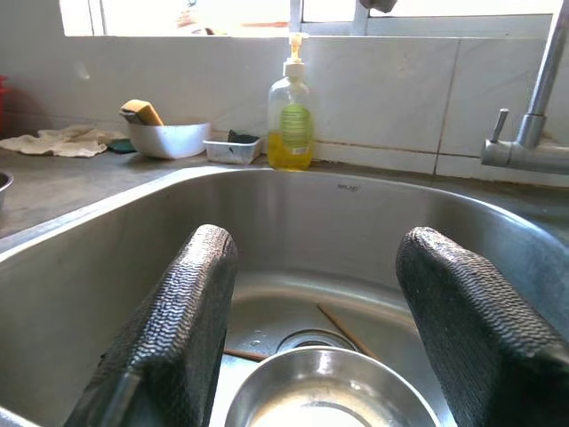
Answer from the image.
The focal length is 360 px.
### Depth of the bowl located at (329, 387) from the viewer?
33.6 centimeters.

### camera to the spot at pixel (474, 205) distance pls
44.3 centimeters.

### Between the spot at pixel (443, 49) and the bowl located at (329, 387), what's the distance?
44.5 centimeters.

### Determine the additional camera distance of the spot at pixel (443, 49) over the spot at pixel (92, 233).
13.7 centimeters.

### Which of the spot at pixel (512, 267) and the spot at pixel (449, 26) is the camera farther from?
The spot at pixel (449, 26).

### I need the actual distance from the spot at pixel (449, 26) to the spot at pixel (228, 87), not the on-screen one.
34.8 centimeters.

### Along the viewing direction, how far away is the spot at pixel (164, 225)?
44.6 centimeters.

